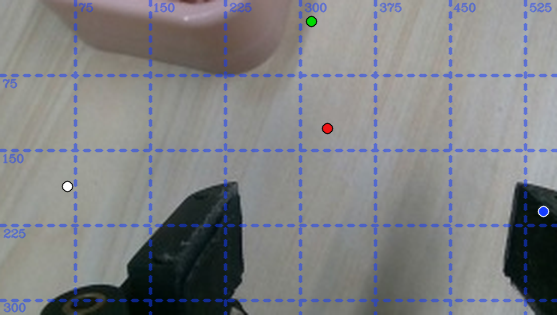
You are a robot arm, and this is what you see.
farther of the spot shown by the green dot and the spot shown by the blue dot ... The spot shown by the green dot.
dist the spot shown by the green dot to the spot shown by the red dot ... 4.3 centimeters.
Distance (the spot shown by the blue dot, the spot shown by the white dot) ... 15.7 centimeters.
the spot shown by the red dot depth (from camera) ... 15.9 centimeters.
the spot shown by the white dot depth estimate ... 17.0 centimeters.
